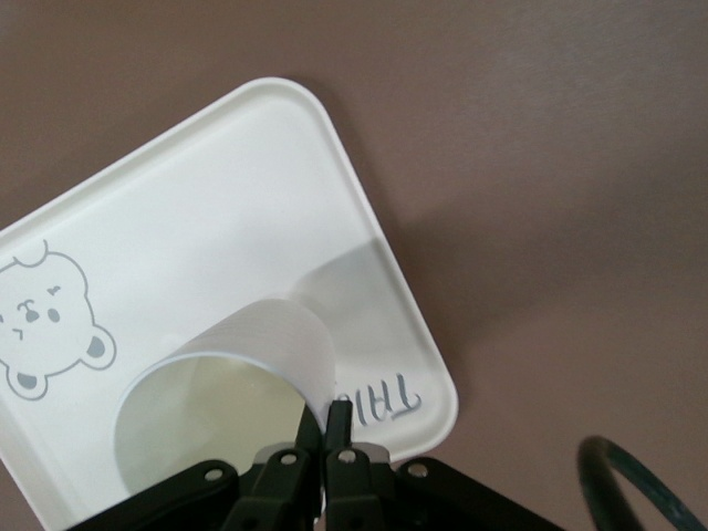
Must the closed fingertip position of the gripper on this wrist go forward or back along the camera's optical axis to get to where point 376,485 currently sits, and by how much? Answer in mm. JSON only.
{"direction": "back", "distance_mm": 55}

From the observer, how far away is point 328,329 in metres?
0.246

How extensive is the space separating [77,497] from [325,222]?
272 mm

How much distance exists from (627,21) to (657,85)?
33mm

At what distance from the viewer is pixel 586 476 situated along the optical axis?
0.389 feet

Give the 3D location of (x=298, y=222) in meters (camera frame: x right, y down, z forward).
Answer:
(-0.032, -0.025, 0.237)

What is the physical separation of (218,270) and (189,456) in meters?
0.113

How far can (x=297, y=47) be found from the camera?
222 mm

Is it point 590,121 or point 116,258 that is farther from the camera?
point 116,258

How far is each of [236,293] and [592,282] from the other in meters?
0.197

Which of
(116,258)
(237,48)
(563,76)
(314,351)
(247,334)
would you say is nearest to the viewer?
(247,334)

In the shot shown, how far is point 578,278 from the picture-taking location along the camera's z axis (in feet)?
0.732

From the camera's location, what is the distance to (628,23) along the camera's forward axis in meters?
0.196

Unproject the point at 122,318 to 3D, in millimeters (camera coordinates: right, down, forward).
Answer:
(-148, 32, 269)

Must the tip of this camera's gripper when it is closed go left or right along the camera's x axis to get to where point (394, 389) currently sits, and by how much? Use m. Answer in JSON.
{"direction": "right", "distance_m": 0.033}

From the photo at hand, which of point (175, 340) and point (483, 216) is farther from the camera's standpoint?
point (175, 340)

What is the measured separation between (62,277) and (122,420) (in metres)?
0.175

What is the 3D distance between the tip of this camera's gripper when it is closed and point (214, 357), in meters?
0.071

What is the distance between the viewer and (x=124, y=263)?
26.0cm

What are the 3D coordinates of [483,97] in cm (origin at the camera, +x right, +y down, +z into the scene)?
(6.4, -8.5, 21.3)

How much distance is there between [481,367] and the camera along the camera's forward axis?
9.50 inches

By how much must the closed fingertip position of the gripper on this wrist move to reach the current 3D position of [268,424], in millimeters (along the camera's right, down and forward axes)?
(-31, 14, 37)

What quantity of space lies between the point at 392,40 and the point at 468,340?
6.42 inches

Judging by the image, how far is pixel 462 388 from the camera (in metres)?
0.246

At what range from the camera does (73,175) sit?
0.257 meters

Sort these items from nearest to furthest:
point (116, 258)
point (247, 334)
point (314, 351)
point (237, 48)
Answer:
point (247, 334) < point (314, 351) < point (237, 48) < point (116, 258)

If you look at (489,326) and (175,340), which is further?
(175,340)
